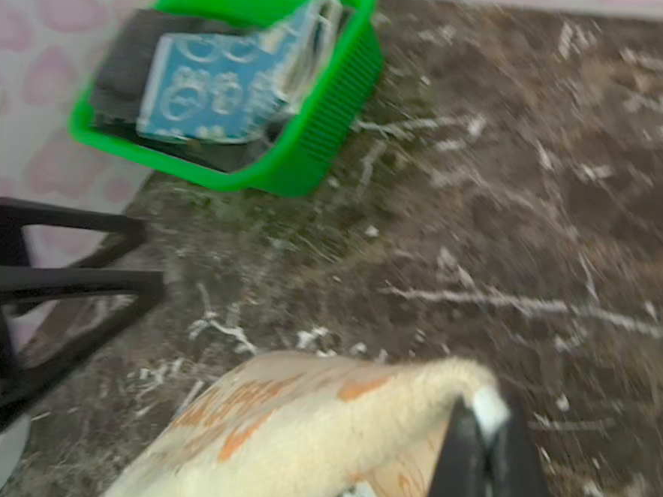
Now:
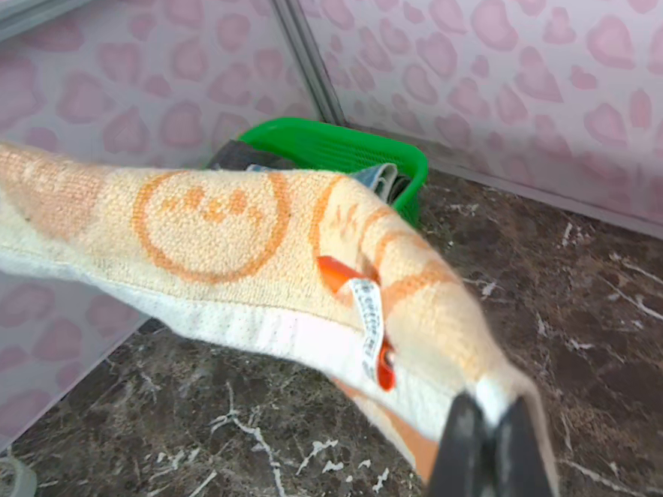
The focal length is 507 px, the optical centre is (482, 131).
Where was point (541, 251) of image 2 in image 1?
[536, 67]
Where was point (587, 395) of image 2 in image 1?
[610, 229]
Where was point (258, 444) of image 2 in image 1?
[241, 345]
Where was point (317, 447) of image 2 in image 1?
[303, 337]
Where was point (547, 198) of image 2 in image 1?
[536, 2]
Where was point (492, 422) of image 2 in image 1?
on the gripper
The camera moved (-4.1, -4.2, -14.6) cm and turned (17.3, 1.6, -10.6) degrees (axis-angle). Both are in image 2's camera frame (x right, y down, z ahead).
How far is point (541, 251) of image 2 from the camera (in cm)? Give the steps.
Same point in image 1: (536, 67)
Lens distortion: small, but non-square pixels can throw off triangulation
Depth by eye ≈ 67.2 cm
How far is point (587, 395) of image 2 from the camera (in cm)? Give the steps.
Same point in image 1: (610, 229)
Lens distortion: small, but non-square pixels can throw off triangulation
Depth by eye ≈ 51.9 cm
